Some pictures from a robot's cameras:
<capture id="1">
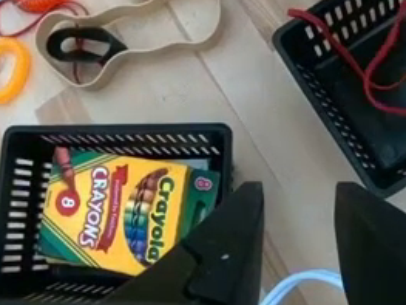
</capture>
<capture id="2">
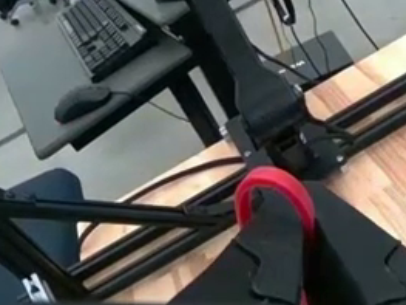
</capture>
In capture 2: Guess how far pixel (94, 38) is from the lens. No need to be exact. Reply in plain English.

Looks like 115 centimetres.

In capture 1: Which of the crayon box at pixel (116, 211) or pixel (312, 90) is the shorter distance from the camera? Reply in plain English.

Pixel (312, 90).

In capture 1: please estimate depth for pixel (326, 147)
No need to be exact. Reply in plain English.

That's 32 centimetres.

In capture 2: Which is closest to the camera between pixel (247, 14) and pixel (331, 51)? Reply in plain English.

Closer: pixel (331, 51)

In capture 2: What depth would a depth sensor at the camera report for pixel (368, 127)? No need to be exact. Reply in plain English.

Estimated at 71 centimetres.

